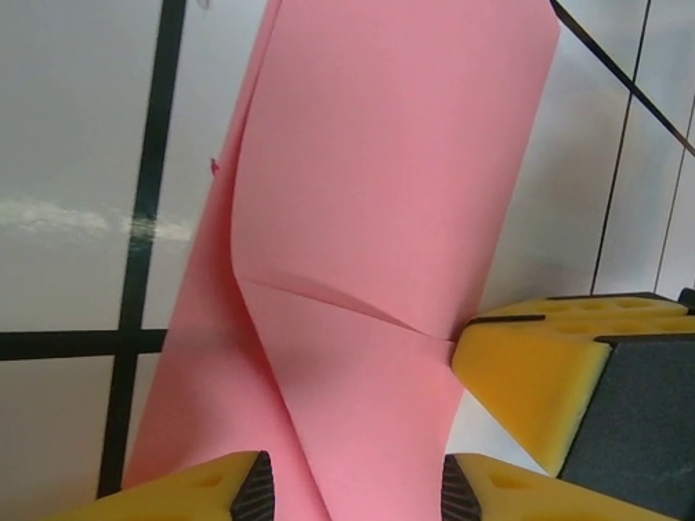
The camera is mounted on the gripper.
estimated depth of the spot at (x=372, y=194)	12.1 centimetres
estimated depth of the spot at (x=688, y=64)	27.9 centimetres
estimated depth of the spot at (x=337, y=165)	11.2 centimetres
